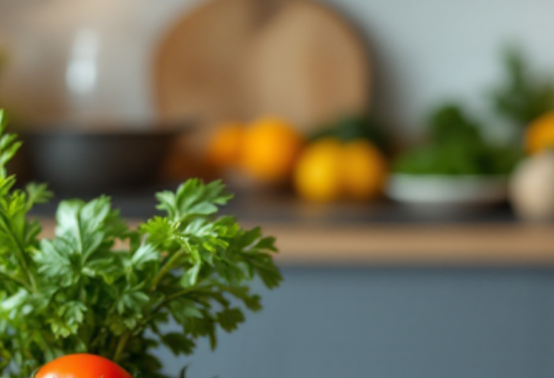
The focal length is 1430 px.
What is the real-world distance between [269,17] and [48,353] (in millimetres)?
2194

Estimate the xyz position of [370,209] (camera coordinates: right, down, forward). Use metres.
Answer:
(0.18, 0.04, 2.79)

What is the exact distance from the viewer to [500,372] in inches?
99.3

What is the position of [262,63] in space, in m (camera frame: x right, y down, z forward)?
(-0.03, -0.28, 3.21)

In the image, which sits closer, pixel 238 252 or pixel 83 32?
pixel 238 252

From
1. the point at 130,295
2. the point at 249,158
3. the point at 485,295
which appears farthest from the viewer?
the point at 249,158

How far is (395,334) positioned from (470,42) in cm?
94

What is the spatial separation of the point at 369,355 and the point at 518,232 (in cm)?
35

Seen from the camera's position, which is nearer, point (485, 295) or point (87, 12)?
point (485, 295)

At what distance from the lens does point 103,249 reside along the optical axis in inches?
41.8

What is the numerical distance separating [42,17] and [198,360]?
3.52 feet

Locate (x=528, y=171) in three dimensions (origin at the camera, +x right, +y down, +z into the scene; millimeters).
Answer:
(471, -33, 2670)

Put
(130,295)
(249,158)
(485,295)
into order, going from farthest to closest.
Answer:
(249,158) → (485,295) → (130,295)

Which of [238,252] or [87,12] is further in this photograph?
[87,12]

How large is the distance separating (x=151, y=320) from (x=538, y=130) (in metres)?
2.05

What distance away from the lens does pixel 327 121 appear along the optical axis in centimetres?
320

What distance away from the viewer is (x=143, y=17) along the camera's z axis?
3262 millimetres

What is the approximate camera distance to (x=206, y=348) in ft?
8.21

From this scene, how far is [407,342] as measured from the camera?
2.53 meters

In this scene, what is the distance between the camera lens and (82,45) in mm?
3182

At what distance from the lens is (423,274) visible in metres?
2.52

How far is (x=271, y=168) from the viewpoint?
2.95 m

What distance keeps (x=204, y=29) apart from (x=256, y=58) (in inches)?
5.2
